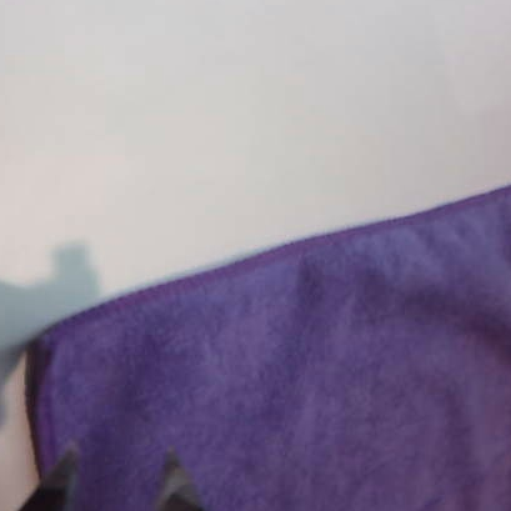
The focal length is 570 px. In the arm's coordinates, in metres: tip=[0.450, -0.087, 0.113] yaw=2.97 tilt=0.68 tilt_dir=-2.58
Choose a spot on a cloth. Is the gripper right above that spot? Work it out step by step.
Cloth: at (327, 370)
Where the gripper would land: (12, 368)
Gap right in the image ≈ 0.113 m
Gap up in the image ≈ -0.014 m
Image right, in the arm's axes = (cos(yaw), sin(yaw)) = (cos(2.97), sin(2.97)) = (-0.985, 0.171)
Image up, in the arm's axes = (-sin(yaw), cos(yaw)) = (-0.171, -0.985)
Move = gap right × image right + gap up × image up = 0.113 × (-0.985, 0.171) + (-0.014) × (-0.171, -0.985) = (-0.109, 0.033) m
Goal = tip + move = (0.450, -0.087) + (-0.109, 0.033) = (0.341, -0.054) m
Distance to move = √((-0.109)² + 0.033²) = 0.114 m
Lined up (within 0.02 m)? 0.114 ≥ 0.02, so no
